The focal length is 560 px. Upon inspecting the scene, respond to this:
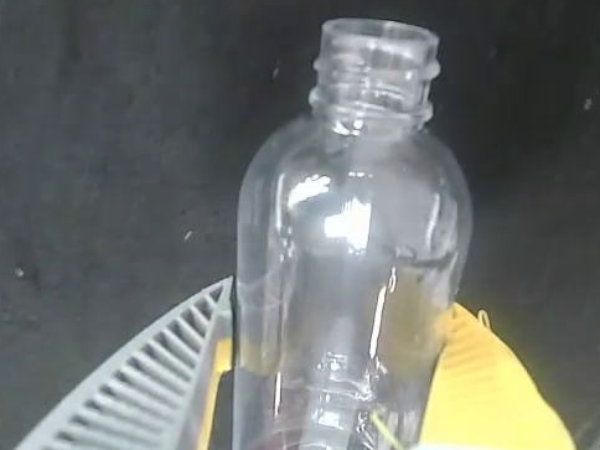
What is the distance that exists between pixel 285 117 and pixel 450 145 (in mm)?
42

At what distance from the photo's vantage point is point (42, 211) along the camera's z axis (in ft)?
0.468

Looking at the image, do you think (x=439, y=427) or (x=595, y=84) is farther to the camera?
(x=595, y=84)

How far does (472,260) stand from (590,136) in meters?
0.043

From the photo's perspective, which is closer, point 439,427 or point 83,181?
point 439,427

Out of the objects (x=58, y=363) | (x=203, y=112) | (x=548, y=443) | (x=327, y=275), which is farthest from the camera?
(x=58, y=363)

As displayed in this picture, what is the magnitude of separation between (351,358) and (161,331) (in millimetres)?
37

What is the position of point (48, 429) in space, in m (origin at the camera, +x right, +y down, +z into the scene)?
(-0.037, 0.030, 0.085)

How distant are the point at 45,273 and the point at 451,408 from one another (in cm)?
11.0

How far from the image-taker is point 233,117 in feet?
0.438

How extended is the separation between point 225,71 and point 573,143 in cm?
8.8

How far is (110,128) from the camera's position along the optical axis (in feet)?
0.438

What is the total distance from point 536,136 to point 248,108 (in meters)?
0.071

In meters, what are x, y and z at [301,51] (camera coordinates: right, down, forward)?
(0.000, -0.039, 0.127)

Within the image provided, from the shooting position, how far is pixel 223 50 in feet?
0.415

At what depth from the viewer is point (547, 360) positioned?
0.173 m

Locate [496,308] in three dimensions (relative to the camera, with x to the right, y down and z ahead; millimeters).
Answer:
(57, 24, 163)

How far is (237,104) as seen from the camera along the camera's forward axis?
0.434 feet

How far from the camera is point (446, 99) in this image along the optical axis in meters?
0.134

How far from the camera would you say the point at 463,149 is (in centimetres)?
14.0

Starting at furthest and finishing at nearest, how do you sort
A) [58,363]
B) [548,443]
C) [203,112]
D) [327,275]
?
[58,363]
[203,112]
[327,275]
[548,443]

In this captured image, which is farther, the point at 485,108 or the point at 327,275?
the point at 485,108

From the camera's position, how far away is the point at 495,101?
13.5 cm
